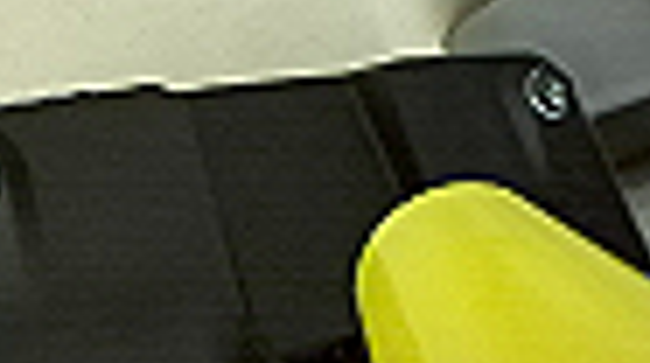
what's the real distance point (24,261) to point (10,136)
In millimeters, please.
89 mm

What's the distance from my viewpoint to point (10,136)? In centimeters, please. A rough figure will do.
43 cm

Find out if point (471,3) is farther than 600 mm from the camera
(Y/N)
Y

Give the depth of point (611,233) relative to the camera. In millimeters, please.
629 mm

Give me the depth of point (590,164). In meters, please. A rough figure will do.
0.65 m

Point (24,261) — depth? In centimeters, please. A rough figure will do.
41 cm

